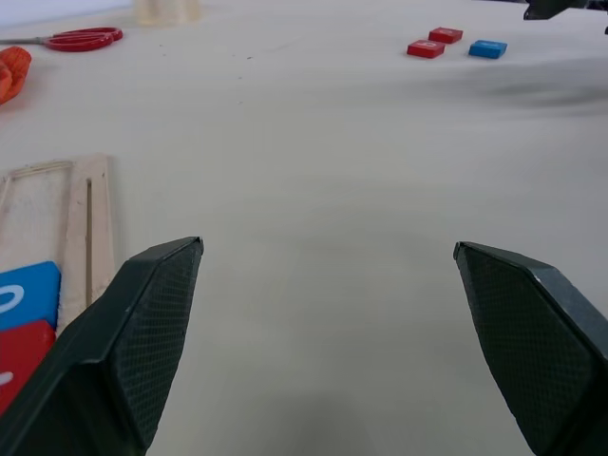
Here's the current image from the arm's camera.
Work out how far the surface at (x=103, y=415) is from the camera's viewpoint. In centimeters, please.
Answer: 5.9 centimeters
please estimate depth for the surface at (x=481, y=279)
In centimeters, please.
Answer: 9.0 centimeters
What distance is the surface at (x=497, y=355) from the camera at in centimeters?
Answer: 8.2 centimeters
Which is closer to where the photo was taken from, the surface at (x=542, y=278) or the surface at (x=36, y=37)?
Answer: the surface at (x=542, y=278)
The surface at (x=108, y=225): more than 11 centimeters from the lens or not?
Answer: yes
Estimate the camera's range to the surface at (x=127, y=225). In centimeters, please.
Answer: 18.2 centimeters
